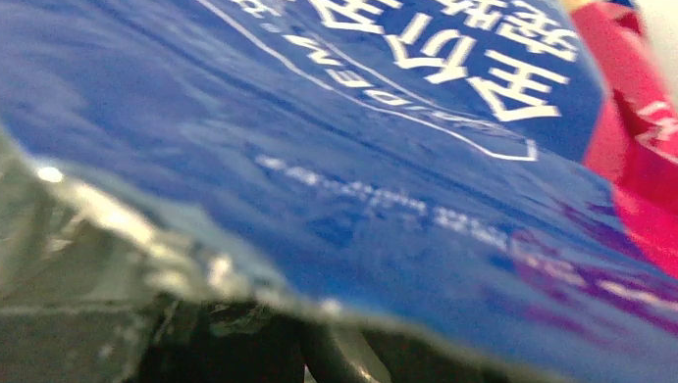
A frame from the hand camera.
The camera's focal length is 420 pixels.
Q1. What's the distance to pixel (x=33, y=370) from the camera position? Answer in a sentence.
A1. The camera sees pixel (x=33, y=370) at a depth of 0.032m.

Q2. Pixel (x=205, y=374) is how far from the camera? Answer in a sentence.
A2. Pixel (x=205, y=374) is at a depth of 0.039m.

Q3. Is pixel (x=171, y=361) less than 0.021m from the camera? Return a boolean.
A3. False

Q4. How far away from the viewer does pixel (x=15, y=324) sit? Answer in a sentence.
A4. Relative to the camera, pixel (x=15, y=324) sits at a depth of 0.035m.

